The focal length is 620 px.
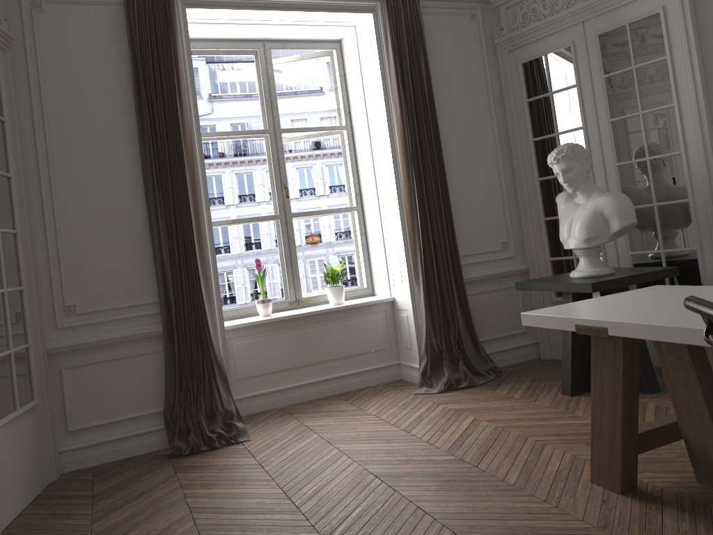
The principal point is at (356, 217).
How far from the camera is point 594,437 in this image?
8.71 feet

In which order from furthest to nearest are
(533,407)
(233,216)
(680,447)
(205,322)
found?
(233,216) > (205,322) > (533,407) > (680,447)

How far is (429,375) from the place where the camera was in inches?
185

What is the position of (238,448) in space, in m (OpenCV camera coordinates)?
(-0.74, 1.45, 3.86)

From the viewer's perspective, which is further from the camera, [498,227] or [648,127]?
[498,227]

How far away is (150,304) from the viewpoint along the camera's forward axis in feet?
13.6

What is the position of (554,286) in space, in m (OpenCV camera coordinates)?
(1.31, 0.46, 4.06)

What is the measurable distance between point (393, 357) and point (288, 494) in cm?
224

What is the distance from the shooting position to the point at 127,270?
13.4 ft

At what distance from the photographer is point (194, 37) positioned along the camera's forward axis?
16.6 ft

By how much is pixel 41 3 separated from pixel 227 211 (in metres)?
4.16

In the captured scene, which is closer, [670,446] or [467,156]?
[670,446]

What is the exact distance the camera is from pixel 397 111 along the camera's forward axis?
487cm

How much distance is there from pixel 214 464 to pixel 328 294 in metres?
1.80

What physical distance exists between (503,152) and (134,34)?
122 inches

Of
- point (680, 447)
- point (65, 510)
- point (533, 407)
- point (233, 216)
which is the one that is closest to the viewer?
point (680, 447)

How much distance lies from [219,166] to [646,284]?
5.34m

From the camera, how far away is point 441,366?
4.72 m

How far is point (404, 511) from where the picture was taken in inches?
105

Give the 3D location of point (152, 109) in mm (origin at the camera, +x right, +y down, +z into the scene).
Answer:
(-1394, -742, 4214)

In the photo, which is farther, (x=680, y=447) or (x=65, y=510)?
(x=65, y=510)

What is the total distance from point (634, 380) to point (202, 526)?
6.52ft

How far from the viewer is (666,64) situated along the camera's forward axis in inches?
168
